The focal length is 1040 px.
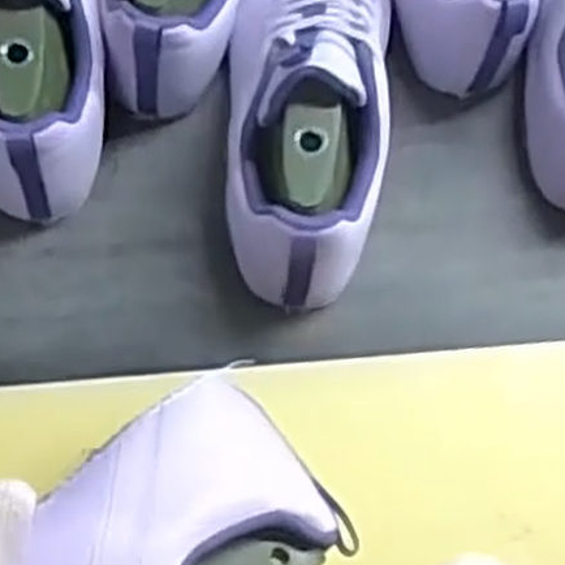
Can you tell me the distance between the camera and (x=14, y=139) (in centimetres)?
49.2

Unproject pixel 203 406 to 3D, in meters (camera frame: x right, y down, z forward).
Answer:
(-0.031, 0.048, 0.400)

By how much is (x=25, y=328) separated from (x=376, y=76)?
22.0 cm

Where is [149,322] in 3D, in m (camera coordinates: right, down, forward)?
(-0.070, 0.021, 0.546)

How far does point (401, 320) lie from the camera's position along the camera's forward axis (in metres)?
0.561

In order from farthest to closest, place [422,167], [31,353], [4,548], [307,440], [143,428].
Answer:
[422,167], [31,353], [307,440], [143,428], [4,548]

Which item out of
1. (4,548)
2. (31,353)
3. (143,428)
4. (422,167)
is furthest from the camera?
(422,167)

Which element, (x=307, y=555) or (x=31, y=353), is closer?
(x=307, y=555)

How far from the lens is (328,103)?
1.655 feet

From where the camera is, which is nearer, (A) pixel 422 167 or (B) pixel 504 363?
(B) pixel 504 363

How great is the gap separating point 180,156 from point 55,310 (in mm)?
118

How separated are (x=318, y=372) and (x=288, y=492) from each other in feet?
0.283

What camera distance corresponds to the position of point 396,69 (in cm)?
62.2

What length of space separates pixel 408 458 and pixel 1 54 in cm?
27.5

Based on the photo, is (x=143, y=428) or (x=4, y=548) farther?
(x=143, y=428)

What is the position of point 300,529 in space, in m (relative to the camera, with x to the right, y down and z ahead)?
(0.007, 0.093, 0.388)

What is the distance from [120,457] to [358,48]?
249mm

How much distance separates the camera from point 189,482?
0.378 meters

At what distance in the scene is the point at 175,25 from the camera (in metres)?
0.533

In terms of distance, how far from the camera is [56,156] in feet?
1.739

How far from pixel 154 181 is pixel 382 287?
5.61 inches

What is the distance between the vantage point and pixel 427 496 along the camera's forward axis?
1.470ft

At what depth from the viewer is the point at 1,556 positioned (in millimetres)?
344
